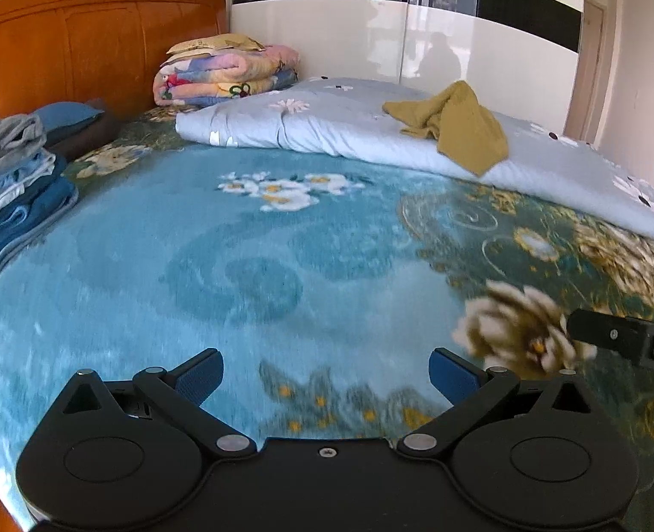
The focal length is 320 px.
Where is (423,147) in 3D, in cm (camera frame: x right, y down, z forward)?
(17.3, -21.4, 52.8)

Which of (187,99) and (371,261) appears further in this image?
(187,99)

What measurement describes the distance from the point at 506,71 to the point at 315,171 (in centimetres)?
159.0

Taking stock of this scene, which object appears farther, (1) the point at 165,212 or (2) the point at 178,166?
(2) the point at 178,166

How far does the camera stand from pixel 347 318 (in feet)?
0.839

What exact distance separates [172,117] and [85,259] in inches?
31.13

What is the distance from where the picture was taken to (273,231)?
1.190 ft

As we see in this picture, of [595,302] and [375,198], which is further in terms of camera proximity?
[375,198]

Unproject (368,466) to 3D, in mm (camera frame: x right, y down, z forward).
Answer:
(8, 38, 52)

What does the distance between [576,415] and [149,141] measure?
90.1 cm

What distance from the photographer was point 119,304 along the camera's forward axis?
251mm

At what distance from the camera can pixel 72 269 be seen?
28.4cm

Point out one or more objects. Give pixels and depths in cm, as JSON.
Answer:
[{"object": "crumpled mustard garment", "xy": [457, 119], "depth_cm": 50.8}, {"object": "bed", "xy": [247, 260], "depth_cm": 31.3}, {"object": "pale quilt", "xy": [324, 128], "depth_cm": 56.0}]

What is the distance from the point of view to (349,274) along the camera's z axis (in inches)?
11.88

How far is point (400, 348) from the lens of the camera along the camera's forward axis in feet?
0.758

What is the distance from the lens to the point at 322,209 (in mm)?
412

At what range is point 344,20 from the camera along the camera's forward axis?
1.395m

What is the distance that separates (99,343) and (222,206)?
0.254 metres
